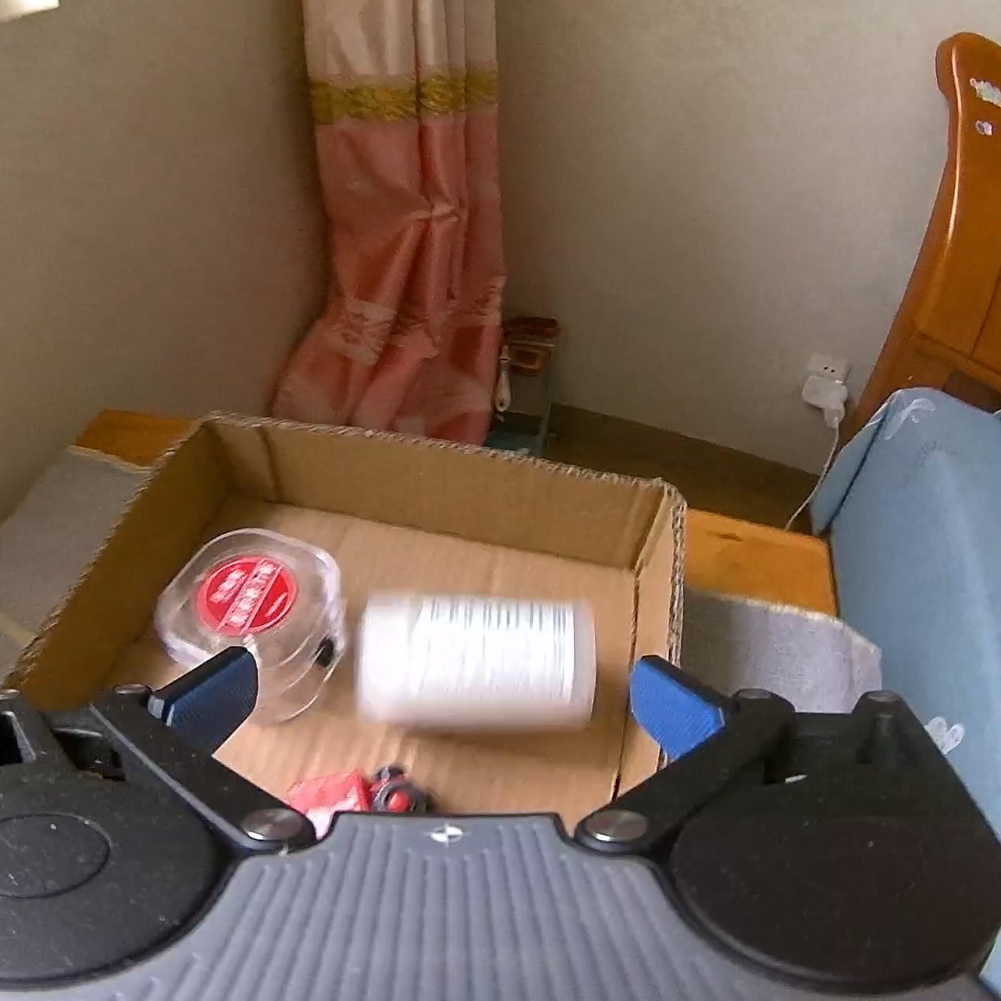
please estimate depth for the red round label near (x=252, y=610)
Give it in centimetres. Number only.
22.7
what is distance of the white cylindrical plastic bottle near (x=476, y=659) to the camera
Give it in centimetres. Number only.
21.4
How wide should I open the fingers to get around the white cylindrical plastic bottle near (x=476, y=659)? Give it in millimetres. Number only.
54
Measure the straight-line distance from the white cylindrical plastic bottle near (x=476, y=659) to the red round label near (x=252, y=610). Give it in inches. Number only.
3.6
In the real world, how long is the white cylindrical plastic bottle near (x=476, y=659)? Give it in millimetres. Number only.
93
